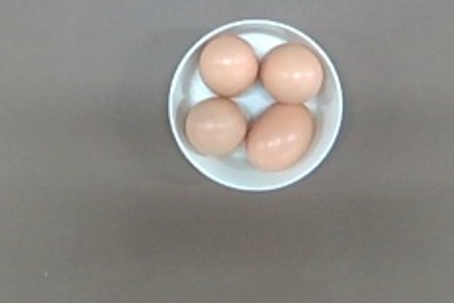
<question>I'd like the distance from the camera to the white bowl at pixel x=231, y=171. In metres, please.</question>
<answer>The depth is 0.534 m.</answer>
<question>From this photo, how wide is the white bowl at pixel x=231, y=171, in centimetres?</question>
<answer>About 12.0 cm.</answer>
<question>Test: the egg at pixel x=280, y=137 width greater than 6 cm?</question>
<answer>No.</answer>
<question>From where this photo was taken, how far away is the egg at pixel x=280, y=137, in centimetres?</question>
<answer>It's 52.0 cm away.</answer>
